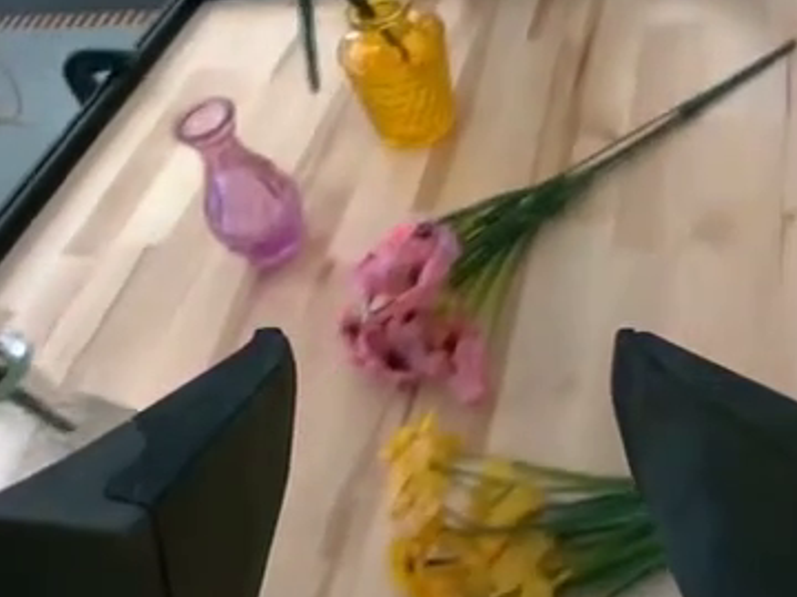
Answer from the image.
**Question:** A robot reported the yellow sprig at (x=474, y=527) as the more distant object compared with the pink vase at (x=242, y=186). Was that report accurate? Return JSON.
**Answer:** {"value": "no"}

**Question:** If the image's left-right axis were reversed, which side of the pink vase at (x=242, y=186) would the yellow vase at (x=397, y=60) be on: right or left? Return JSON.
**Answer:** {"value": "left"}

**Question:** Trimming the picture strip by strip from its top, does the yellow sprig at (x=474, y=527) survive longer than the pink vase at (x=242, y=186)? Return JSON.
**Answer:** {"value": "yes"}

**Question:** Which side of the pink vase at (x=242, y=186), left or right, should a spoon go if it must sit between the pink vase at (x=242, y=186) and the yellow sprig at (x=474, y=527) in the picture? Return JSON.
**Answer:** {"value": "right"}

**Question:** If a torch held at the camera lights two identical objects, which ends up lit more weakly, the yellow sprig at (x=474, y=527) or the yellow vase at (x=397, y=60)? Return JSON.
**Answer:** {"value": "the yellow vase"}

